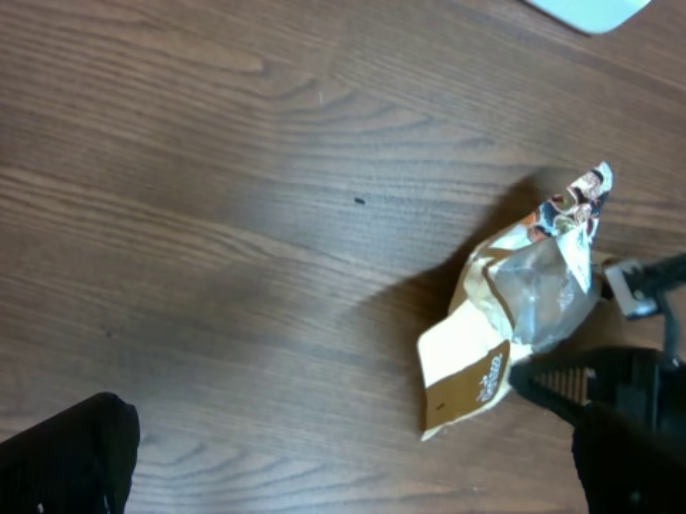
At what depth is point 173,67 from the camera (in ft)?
1.07

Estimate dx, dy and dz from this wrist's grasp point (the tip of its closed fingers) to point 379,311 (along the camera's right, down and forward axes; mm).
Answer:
(28, 9, 266)

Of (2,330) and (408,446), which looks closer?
(2,330)

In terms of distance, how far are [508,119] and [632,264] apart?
144mm

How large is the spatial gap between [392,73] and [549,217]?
157 mm

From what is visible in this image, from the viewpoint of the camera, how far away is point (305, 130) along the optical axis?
0.34 m

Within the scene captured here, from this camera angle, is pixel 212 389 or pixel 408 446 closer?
pixel 212 389

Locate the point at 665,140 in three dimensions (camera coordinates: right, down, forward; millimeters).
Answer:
(277, -100, 389)

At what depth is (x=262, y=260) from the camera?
0.34 m

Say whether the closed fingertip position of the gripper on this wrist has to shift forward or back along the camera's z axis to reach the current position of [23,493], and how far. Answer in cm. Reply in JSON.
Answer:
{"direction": "back", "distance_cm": 2.7}

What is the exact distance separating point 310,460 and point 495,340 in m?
0.17

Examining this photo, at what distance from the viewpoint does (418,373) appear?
370mm

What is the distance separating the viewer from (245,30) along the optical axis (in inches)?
13.03

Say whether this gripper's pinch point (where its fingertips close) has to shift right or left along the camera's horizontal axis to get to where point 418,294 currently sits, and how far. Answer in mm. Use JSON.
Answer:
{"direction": "right", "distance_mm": 58}

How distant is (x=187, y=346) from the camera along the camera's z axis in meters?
0.34

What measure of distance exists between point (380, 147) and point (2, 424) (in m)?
0.34

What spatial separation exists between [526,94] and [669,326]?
230 mm

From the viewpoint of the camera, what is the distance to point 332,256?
35.2cm

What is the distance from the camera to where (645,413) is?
280 millimetres

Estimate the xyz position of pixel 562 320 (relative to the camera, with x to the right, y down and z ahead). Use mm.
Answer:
(161, 47, 336)

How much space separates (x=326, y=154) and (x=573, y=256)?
192 millimetres

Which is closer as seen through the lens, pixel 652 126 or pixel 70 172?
pixel 70 172

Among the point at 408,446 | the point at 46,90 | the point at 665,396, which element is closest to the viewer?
the point at 665,396

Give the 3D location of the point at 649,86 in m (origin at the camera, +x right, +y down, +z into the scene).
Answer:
(0.259, -0.144, 0.383)

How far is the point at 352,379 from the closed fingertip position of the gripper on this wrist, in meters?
0.27

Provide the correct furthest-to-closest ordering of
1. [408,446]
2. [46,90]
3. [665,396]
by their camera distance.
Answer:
[408,446], [46,90], [665,396]

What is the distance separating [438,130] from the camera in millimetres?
358
